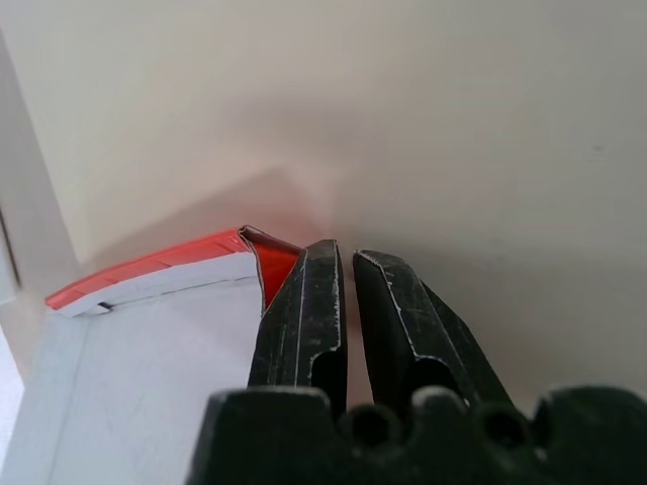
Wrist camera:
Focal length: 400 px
**Question:** Along the viewing direction, how far away is the surface at (338, 256)?
**Answer:** About 3.5 inches.

**Question:** Which is the more distant of the surface at (411, 297) and the surface at (432, 457)?
**Answer:** The surface at (411, 297).

**Question:** I'd like the distance from the camera to the surface at (445, 451).
**Answer:** About 2.1 inches.

**Question:** I want to know how far the surface at (403, 263) is from the surface at (351, 162).
**Answer:** About 1.2 inches.

